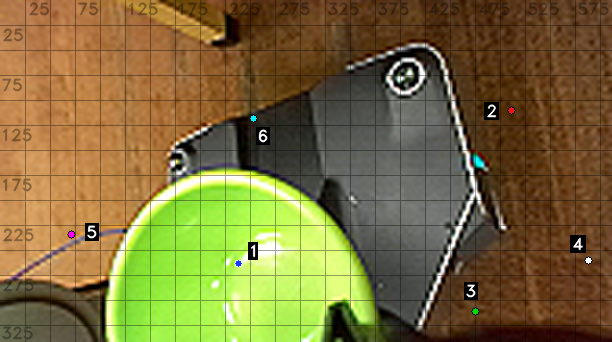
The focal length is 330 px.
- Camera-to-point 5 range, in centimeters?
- Roughly 164 cm from the viewpoint.
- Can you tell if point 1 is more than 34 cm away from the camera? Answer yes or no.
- No
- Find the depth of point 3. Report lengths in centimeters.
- It's 72 cm away.
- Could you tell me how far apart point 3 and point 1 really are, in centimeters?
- Around 74 cm, point to point.
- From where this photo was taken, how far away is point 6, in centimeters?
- 73 cm from the camera.
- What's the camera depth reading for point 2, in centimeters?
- Maybe 68 cm.
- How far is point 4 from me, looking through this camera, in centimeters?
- About 63 cm from the camera.
